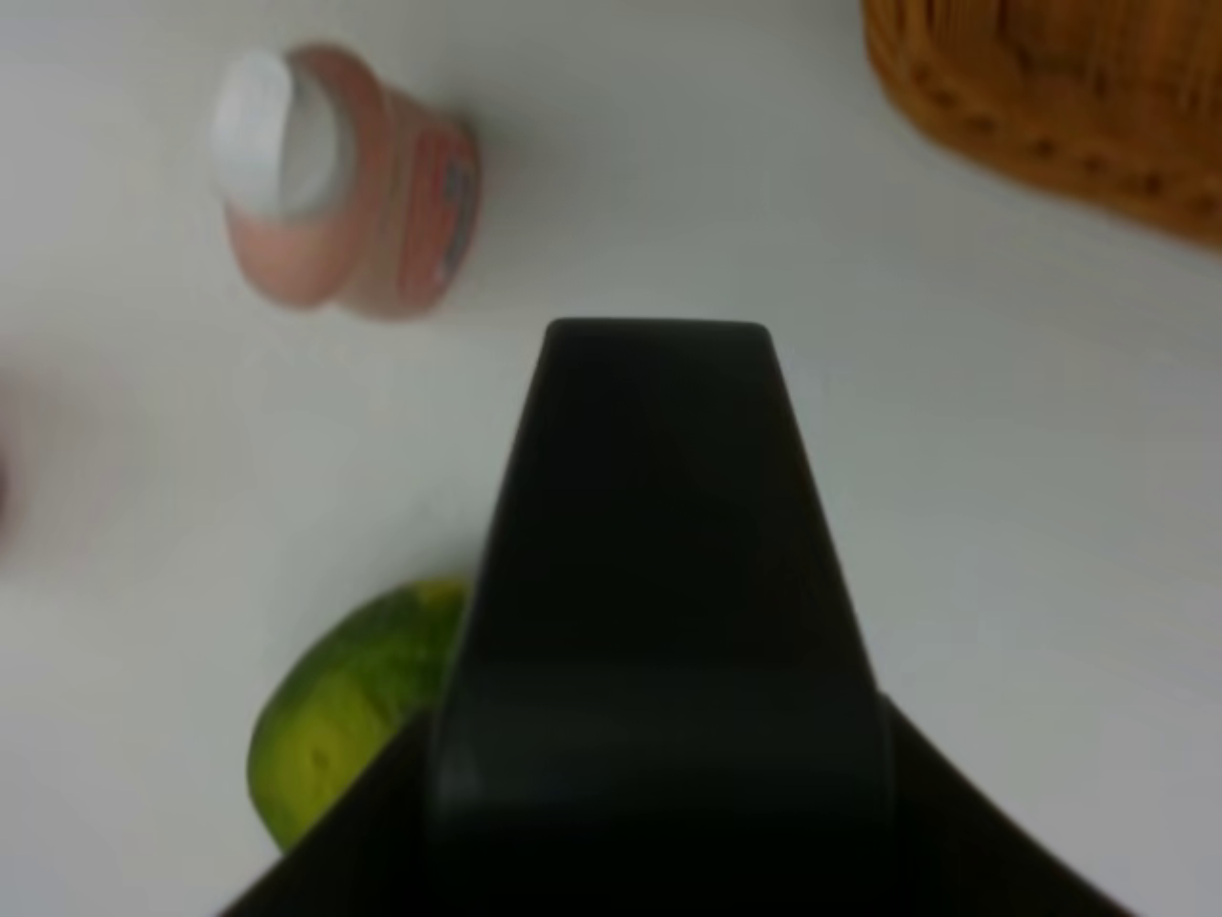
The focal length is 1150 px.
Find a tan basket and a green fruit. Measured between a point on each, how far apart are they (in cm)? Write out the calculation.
Tan basket: at (1089, 100), depth ~ 28.8 cm
Green fruit: at (375, 669), depth ~ 27.4 cm
Offset in the image plane ~ 22.3 cm
Depth offset = 28.8 - 27.4 = 1.4 cm
Total distance = sqrt(offset in the image plane**2 + depth offset**2) = sqrt(22.3**2 + 1.4**2) = 22.3 cm
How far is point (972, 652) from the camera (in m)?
0.32
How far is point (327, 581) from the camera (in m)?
0.33
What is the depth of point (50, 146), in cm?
32.5
